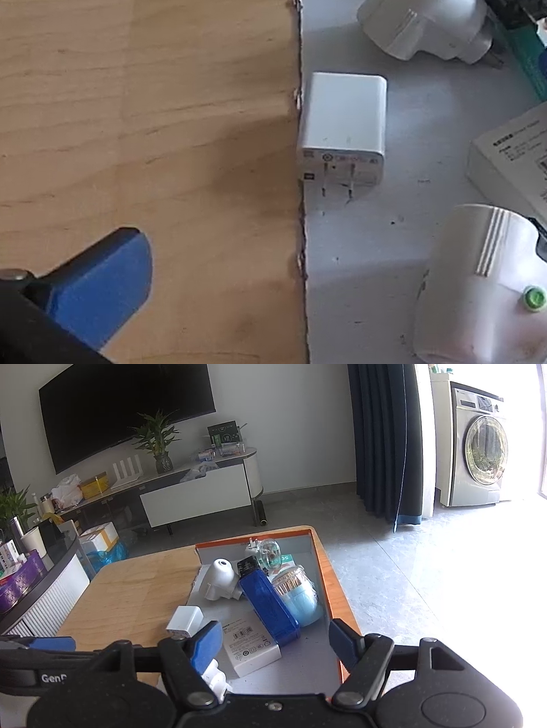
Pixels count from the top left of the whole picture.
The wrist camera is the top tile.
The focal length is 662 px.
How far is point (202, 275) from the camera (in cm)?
26.9
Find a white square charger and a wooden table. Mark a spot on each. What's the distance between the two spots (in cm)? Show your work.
White square charger: at (342, 130), depth ≈ 29.8 cm
Wooden table: at (57, 55), depth ≈ 36.6 cm
Gap across the image ≈ 17.7 cm
Depth gap = 36.6 - 29.8 = 6.8 cm
Total distance = √(gap across the image² + depth gap²) = √(17.7² + 6.8²) = 19.0 cm
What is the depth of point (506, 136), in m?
0.299
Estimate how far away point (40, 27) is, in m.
0.383
